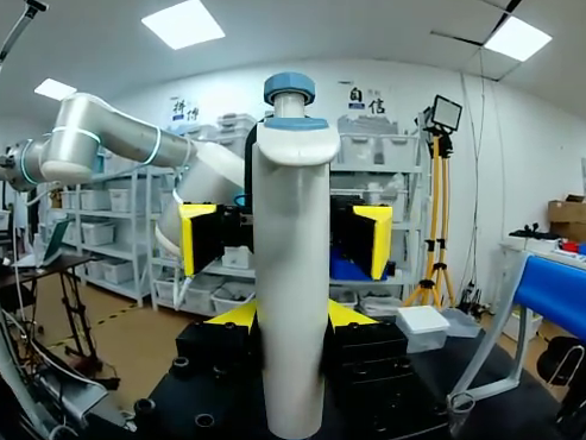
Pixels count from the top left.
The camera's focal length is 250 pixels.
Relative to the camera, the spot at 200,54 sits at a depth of 6.8 feet.
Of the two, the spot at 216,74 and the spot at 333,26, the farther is the spot at 216,74.
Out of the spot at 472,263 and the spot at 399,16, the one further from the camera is the spot at 472,263.
